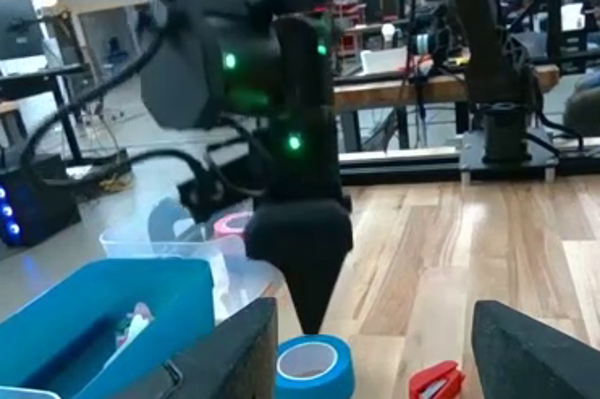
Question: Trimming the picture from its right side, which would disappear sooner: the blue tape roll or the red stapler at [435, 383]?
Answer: the red stapler

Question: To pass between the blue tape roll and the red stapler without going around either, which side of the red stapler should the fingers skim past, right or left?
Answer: left

